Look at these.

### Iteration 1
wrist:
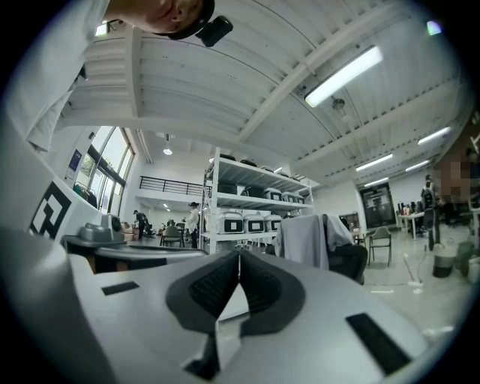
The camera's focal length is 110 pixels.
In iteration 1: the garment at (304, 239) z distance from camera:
42 cm

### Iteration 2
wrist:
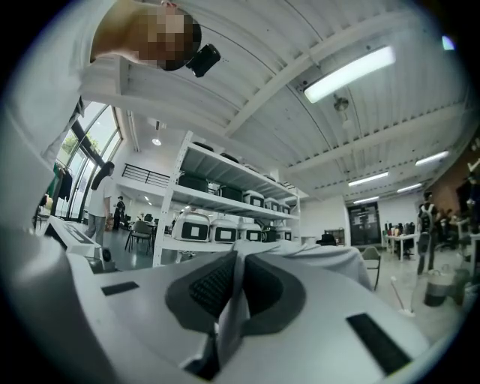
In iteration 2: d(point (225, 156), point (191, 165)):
41 cm
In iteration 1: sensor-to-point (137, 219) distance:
439 cm
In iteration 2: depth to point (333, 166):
247 cm
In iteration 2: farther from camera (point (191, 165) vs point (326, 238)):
point (326, 238)
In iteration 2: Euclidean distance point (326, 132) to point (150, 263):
434 cm
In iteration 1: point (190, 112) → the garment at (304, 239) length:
224 cm
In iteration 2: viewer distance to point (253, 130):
191 cm
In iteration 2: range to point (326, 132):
168 cm
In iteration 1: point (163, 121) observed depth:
153 cm
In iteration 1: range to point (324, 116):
159 cm
